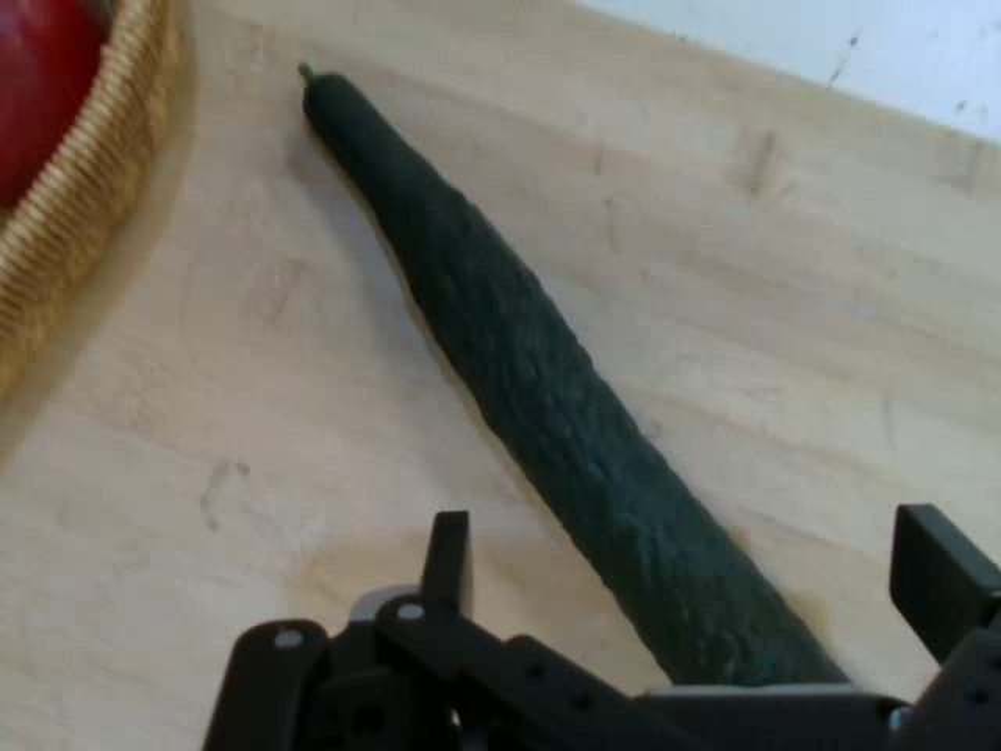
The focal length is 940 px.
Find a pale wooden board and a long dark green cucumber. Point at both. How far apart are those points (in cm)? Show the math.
Pale wooden board: at (753, 329), depth ~ 30.4 cm
Long dark green cucumber: at (540, 391), depth ~ 26.7 cm
Difference across the image ~ 7.2 cm
Depth difference = 30.4 - 26.7 = 3.7 cm
Total distance = sqrt(difference across the image**2 + depth difference**2) = sqrt(7.2**2 + 3.7**2) = 8.1 cm
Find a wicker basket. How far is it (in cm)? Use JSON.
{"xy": [78, 235], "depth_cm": 26.7}
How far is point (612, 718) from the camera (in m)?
0.10
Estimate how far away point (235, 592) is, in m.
0.29
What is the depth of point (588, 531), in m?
0.27
